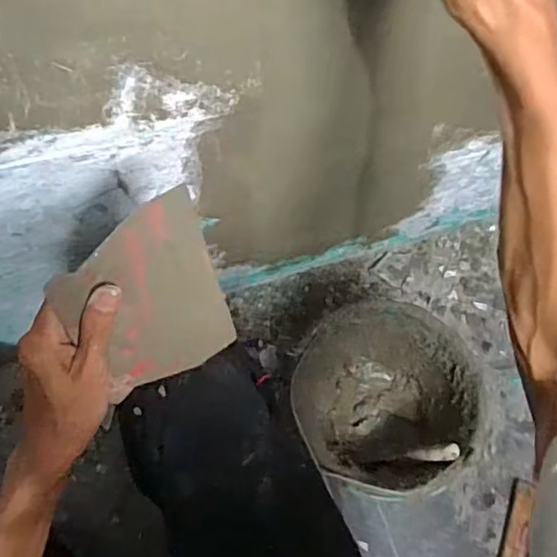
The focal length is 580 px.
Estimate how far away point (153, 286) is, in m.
0.477
